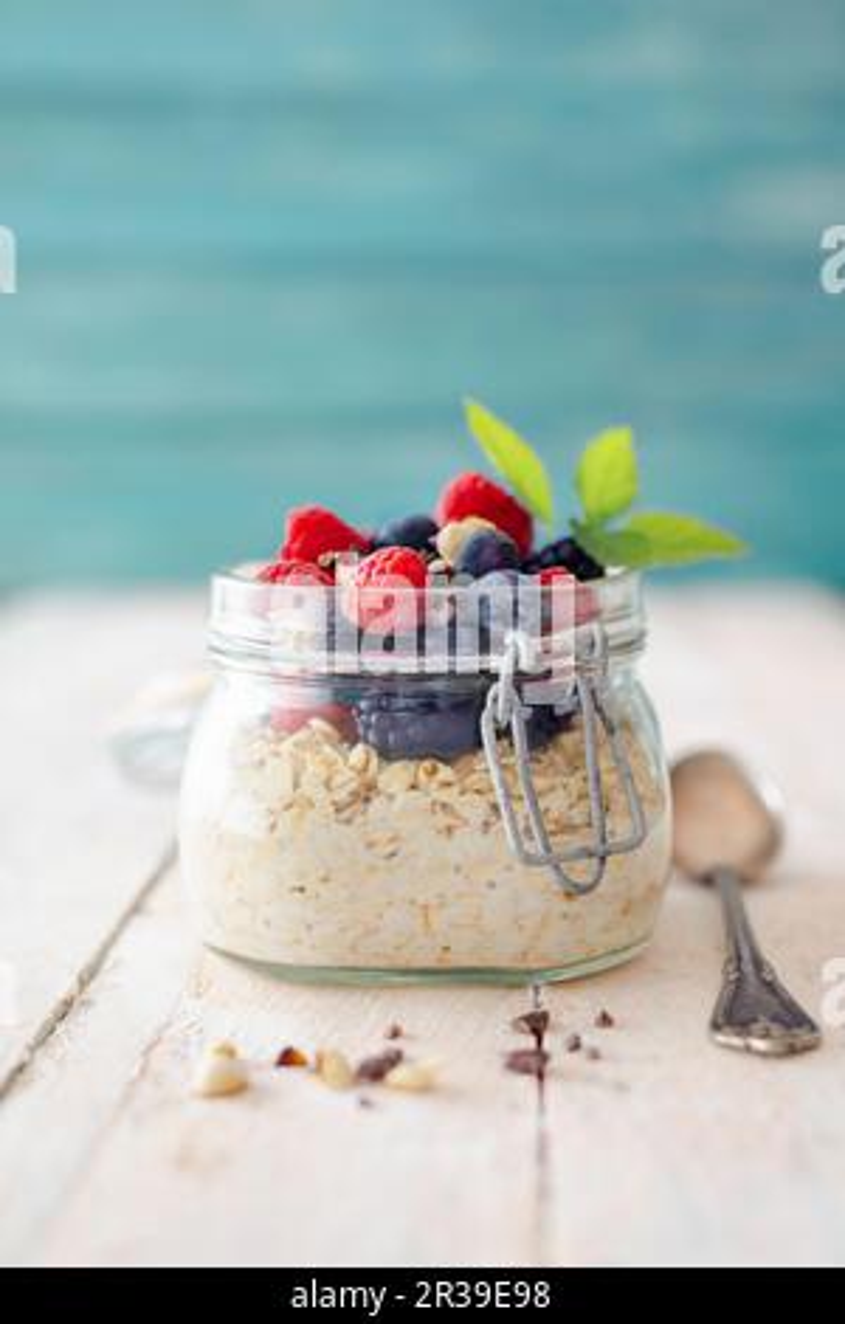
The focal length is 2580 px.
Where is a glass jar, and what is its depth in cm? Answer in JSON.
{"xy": [429, 784], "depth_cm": 52.2}
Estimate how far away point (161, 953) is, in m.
0.567
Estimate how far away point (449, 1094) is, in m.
0.488
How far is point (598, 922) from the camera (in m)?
0.534
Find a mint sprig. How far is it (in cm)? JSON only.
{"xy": [601, 500], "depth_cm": 57.4}
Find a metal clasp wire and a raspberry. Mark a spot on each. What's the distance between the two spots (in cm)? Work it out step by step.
Metal clasp wire: pixel (592, 722), depth ≈ 52.3 cm
Raspberry: pixel (485, 508), depth ≈ 55.7 cm
Gap across the image ≈ 5.0 cm
Depth gap = 55.7 - 52.3 = 3.4 cm
Straight-line distance = sqrt(gap across the image^2 + depth gap^2) = sqrt(5.0^2 + 3.4^2) = 6.0 cm
